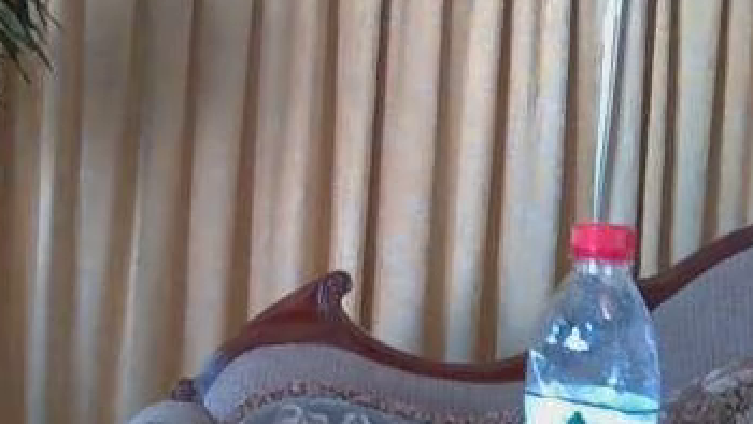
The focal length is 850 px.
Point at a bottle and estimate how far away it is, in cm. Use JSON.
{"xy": [594, 354], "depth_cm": 42.3}
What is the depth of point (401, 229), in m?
2.393
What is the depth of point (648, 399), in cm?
41.8
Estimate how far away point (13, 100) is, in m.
2.426
